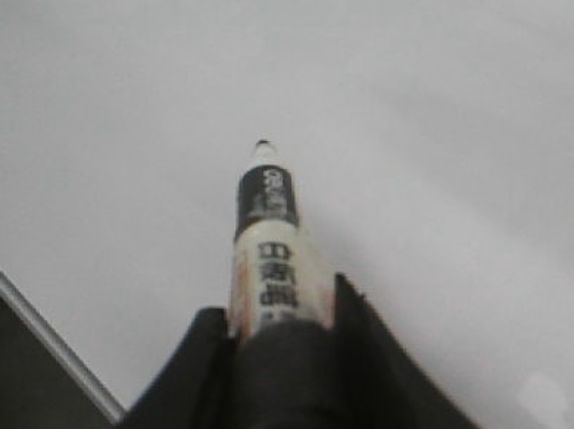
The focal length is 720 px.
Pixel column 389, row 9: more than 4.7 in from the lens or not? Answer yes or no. yes
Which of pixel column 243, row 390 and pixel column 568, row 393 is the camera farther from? pixel column 568, row 393
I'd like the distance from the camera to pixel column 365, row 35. around 10.9 in
